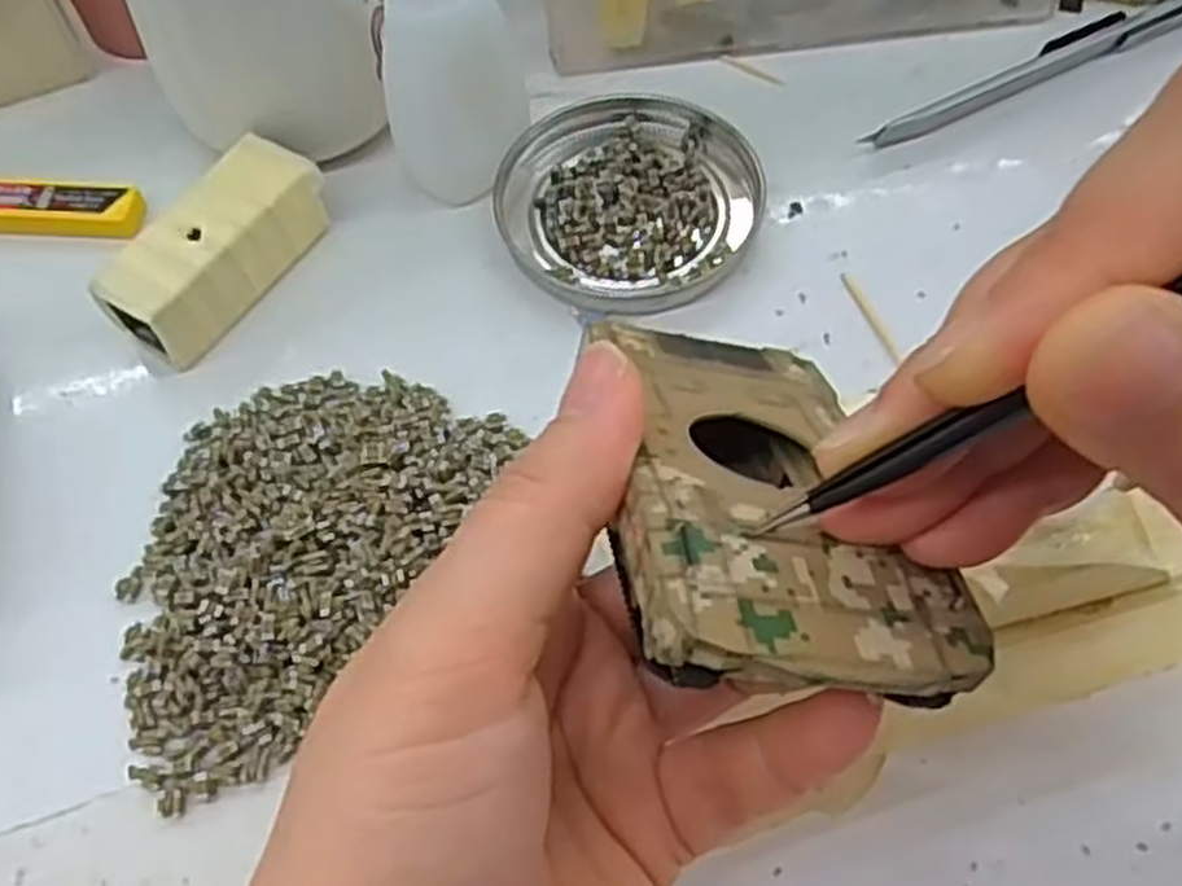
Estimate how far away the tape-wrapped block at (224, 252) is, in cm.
29.4
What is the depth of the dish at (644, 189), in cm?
31.6
